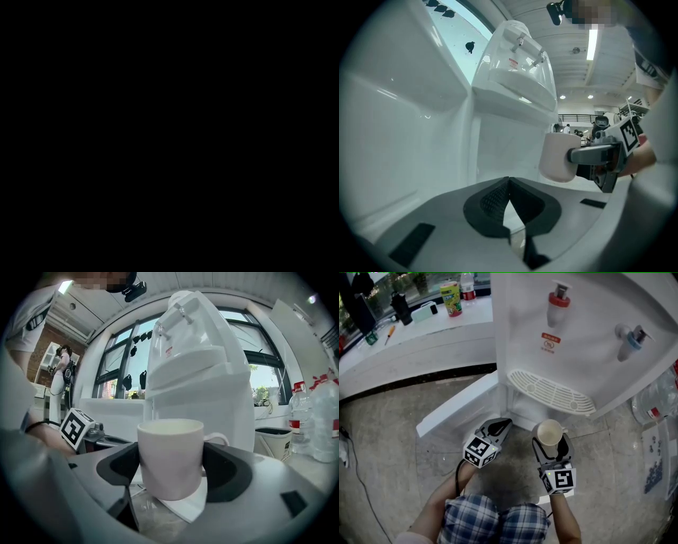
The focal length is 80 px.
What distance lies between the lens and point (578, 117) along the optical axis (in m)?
5.328

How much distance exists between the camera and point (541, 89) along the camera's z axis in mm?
176

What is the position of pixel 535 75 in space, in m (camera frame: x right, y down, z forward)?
(0.109, -0.238, 0.264)

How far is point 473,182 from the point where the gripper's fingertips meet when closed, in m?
0.105

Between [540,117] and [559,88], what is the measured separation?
3565mm

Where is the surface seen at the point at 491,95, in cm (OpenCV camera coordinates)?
(-3.4, -8.2, 15.2)

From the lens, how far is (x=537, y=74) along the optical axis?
0.273 meters

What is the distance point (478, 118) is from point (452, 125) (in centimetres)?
6.5

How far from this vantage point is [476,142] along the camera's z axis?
0.160 metres

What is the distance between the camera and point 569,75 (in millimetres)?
2041

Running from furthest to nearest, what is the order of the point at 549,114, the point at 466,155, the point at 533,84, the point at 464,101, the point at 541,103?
the point at 549,114 → the point at 541,103 → the point at 533,84 → the point at 466,155 → the point at 464,101

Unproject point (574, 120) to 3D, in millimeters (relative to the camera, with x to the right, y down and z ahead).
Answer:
(5701, -1275, 5572)

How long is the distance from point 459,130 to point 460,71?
8.6 centimetres

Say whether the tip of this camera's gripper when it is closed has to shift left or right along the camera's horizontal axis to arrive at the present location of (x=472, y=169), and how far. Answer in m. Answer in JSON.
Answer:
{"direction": "left", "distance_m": 0.082}

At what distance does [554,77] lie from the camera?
238.6cm

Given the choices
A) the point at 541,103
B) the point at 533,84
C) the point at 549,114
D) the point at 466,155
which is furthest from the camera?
the point at 549,114

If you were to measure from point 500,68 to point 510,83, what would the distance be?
3.8 cm

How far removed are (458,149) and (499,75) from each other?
15.8 cm

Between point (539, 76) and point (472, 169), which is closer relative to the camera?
point (472, 169)

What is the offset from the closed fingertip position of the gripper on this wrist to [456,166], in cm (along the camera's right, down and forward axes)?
(-9.1, -0.4, 0.3)

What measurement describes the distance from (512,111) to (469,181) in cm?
19.5

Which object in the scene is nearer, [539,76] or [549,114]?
[549,114]

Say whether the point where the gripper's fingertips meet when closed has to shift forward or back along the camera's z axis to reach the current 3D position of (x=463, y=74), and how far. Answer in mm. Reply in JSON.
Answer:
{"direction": "back", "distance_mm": 19}

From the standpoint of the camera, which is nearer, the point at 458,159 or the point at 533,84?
the point at 458,159

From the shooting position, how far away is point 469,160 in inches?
5.94

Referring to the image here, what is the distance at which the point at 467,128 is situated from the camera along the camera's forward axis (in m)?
0.134

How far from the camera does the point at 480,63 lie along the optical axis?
131 mm
